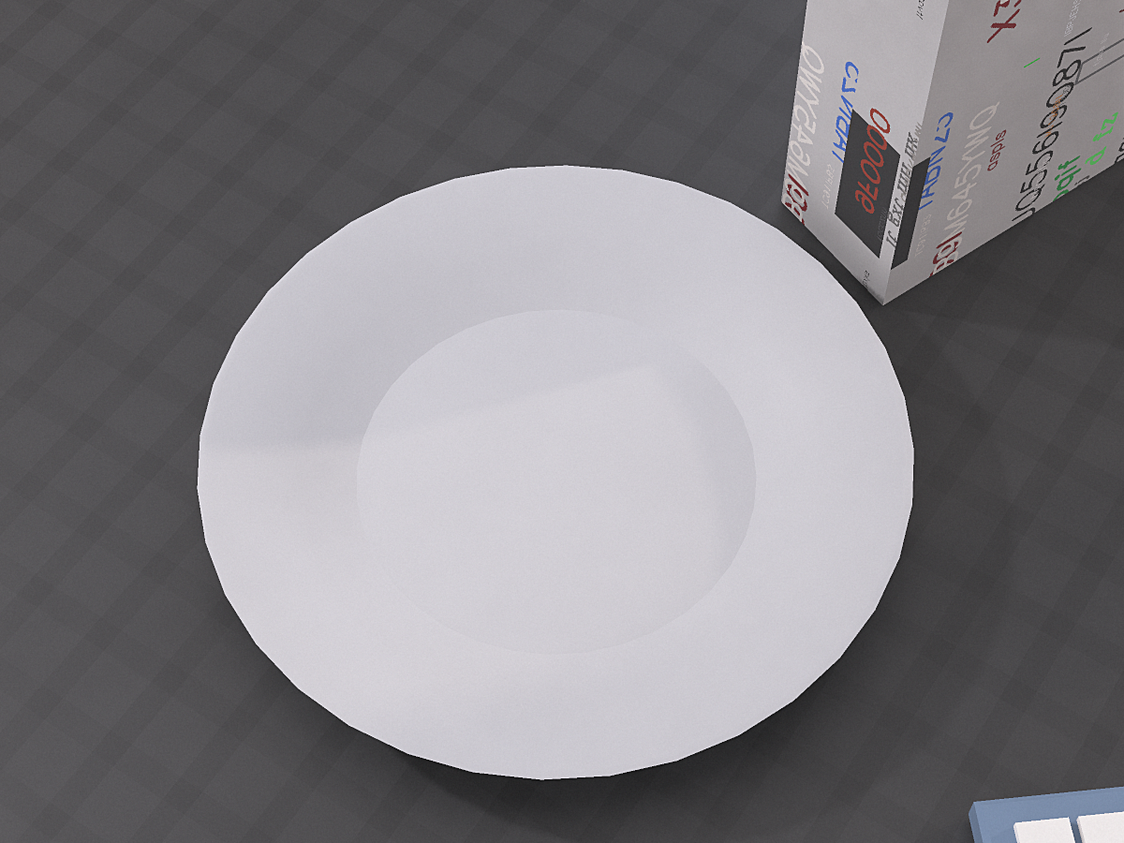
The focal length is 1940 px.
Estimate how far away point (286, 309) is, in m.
0.668
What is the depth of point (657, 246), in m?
0.689
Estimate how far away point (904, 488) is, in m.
0.624
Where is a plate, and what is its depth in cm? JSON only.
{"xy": [555, 472], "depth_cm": 65.2}
